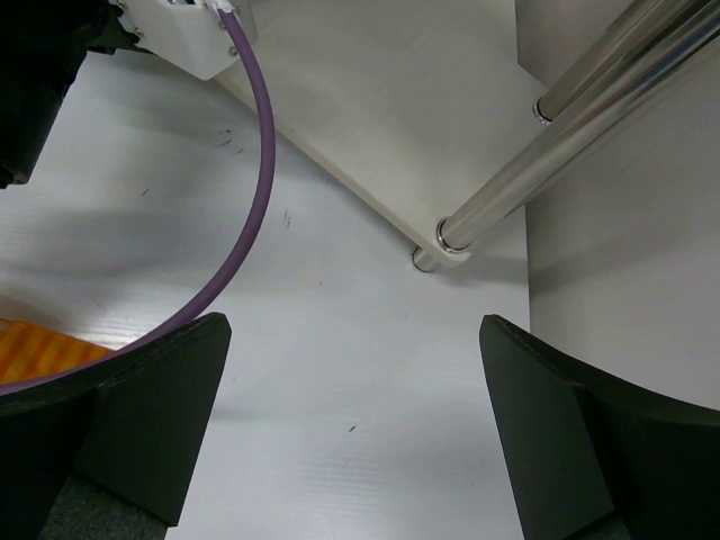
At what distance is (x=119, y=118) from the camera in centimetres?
37.4

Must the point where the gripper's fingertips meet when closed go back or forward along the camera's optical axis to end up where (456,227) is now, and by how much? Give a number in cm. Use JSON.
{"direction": "forward", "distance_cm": 16.4}

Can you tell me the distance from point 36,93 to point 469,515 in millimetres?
401

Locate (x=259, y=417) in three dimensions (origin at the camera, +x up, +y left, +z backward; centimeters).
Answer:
(-11.6, 8.5, -33.8)

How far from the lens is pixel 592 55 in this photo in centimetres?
33.0

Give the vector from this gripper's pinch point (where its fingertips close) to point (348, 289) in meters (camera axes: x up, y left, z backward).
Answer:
(0.000, 0.013, -0.231)

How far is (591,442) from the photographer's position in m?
0.075

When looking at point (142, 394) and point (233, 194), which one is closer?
point (142, 394)

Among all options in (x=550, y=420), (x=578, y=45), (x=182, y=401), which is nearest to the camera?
(x=550, y=420)

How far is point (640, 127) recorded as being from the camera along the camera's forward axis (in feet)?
1.129

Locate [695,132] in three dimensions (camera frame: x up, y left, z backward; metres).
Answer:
(0.092, -0.222, -0.297)

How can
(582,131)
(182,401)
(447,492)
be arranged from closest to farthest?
(182,401), (582,131), (447,492)

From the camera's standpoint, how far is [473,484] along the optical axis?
1.183ft

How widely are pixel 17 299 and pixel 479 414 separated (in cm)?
37.3

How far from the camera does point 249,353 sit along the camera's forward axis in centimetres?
34.8

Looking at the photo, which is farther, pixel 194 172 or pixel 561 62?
pixel 561 62

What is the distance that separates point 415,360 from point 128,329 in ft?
0.752

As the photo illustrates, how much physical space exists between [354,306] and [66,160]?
26.4 cm

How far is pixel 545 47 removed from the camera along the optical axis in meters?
0.475

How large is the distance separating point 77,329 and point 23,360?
0.050 meters

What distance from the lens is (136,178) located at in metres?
0.364

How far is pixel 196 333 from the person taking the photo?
0.123 metres

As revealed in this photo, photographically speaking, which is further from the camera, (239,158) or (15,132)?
(239,158)

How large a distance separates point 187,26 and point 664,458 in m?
0.265

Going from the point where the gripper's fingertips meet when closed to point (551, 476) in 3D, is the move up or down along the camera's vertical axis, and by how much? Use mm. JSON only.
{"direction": "down", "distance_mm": 25}

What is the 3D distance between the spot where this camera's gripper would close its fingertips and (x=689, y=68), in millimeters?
150

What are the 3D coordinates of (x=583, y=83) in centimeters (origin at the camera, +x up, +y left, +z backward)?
(14.4, -16.8, -34.4)
